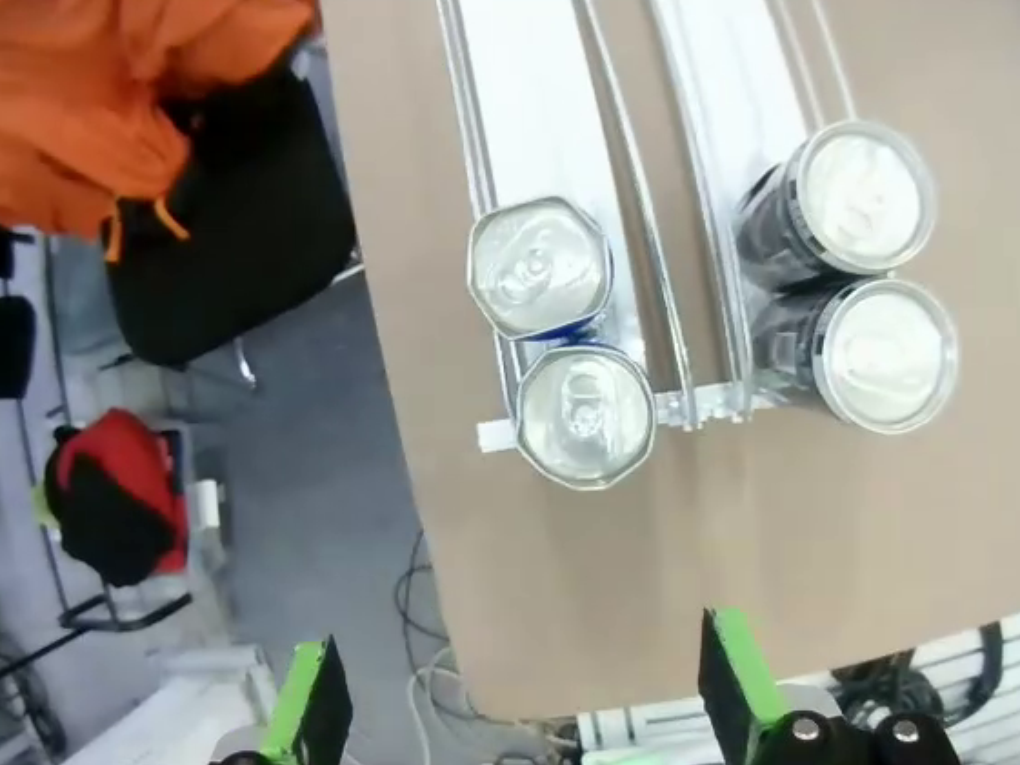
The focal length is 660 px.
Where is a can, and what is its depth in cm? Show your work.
Pixel: (539, 251)
Endpoints: (470, 268), (611, 268)
Apparent size = 611 - 470 = 141 px
True size: about 5.0 cm
Depth = focal length * true size / apparent size = 660 * 5.0 / 141 = 23.4 cm
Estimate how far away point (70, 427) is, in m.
1.323
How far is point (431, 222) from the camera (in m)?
0.373
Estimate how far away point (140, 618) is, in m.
1.377
